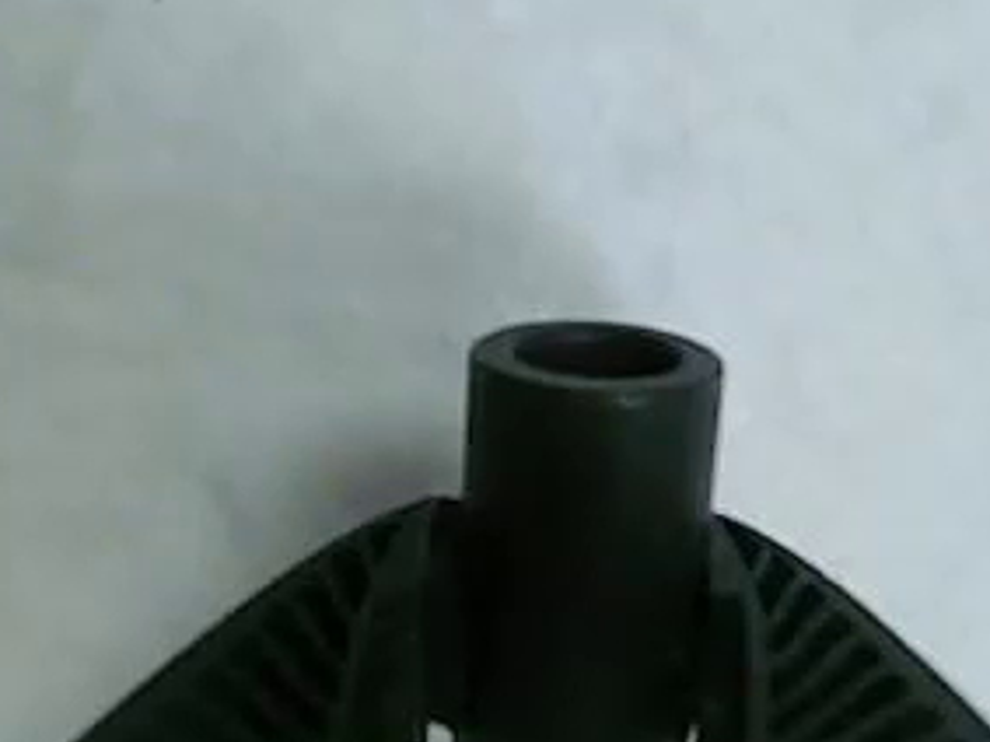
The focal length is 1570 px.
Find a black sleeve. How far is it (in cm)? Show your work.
Location: (589, 561)
Edges: (466, 574), (707, 591)
Span in the image = √((707 − 466)² + (591 − 574)²) = 242 px
Actual span ≈ 1.9 cm
Depth = focal length × actual span ÷ span in the image = 1570 × 1.9 ÷ 242 = 12.3 cm
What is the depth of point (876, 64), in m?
0.145
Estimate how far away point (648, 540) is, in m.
0.119
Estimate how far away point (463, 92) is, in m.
0.145
